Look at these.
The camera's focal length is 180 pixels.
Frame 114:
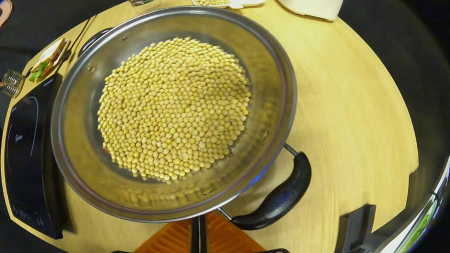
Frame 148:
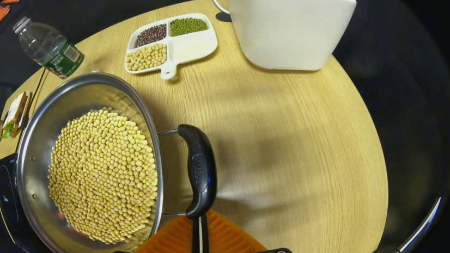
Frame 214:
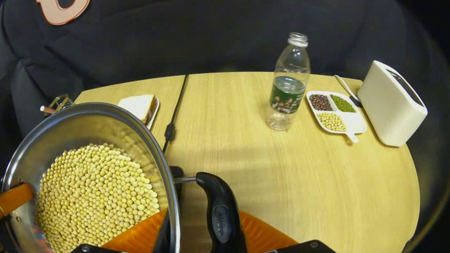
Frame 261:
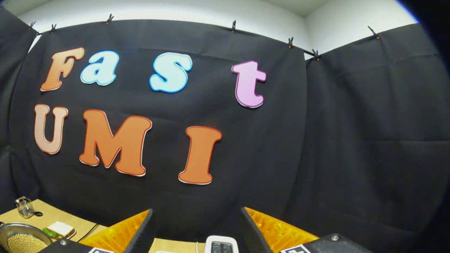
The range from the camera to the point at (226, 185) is 67 cm.
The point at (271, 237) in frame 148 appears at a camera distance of 15 cm.
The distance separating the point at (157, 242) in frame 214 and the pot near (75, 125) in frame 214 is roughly 20 cm.
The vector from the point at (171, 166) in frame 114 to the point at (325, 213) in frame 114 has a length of 20 cm.
